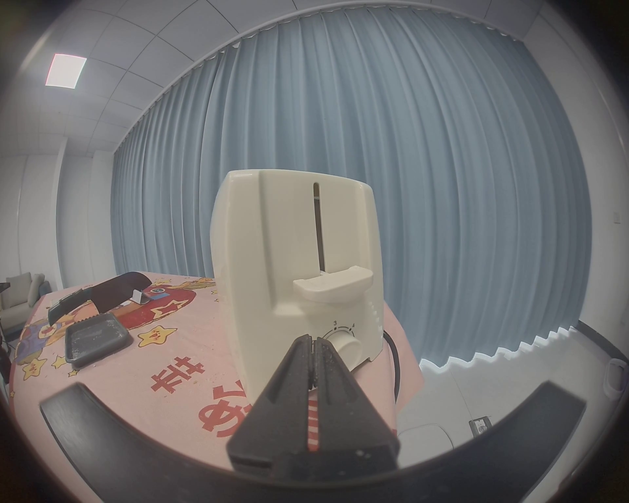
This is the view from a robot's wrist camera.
Say whether pixel <327, 120> is located less than 0.35 m from the camera that shot this.
=> no
Tell me the distance from the viewpoint to pixel <420, 180>. [m] Round it.
=> In camera coordinates, pixel <420, 180> has a depth of 0.71 m.
Find the dial. Give the pixel, then the depth in m.
=> <342, 341>, 0.10 m
